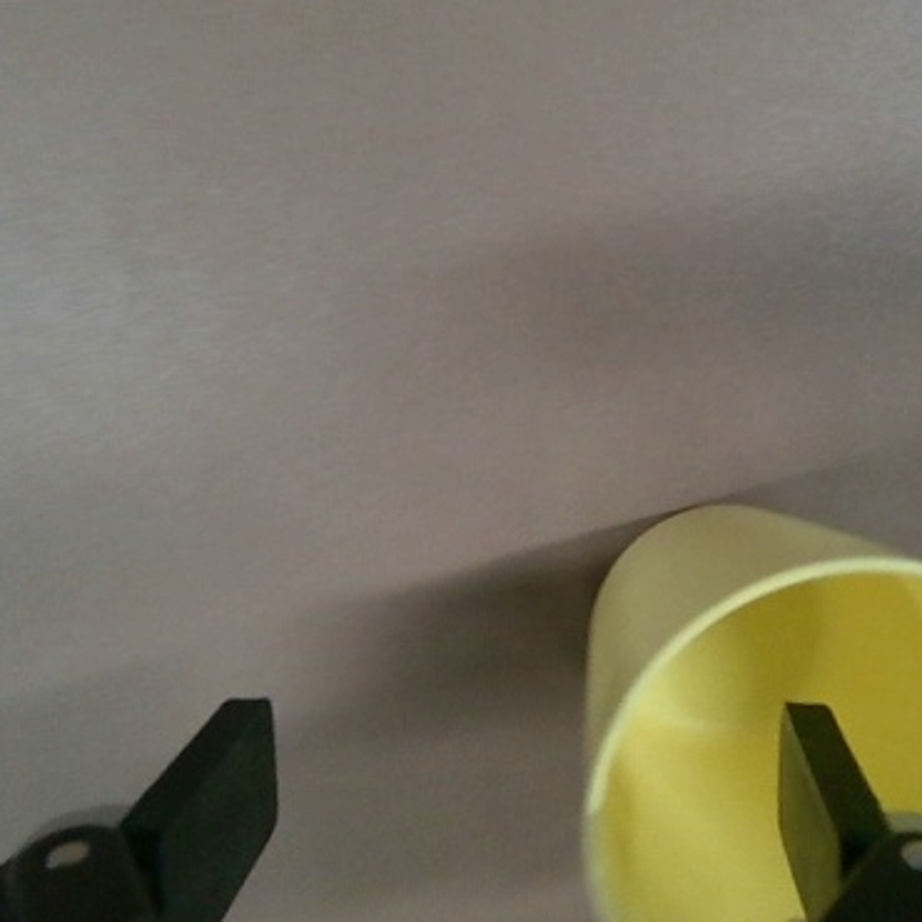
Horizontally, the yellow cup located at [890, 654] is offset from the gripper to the right.
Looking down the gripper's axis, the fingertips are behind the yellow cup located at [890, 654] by 0.03 m.
